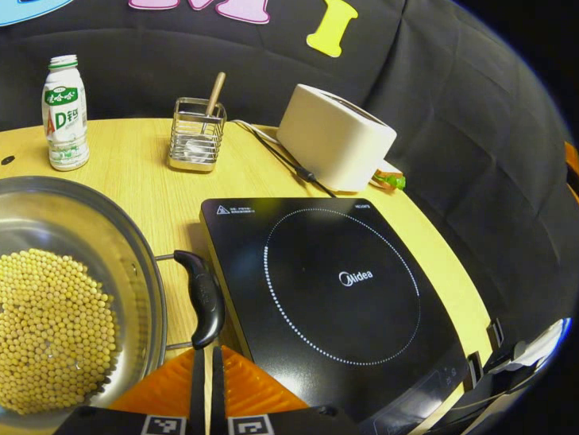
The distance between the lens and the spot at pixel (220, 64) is 51.1cm.
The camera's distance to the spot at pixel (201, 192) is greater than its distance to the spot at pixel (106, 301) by 18.1cm.
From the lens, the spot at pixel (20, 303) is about 11.1cm away.
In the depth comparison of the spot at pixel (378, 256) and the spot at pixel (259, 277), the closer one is the spot at pixel (259, 277).
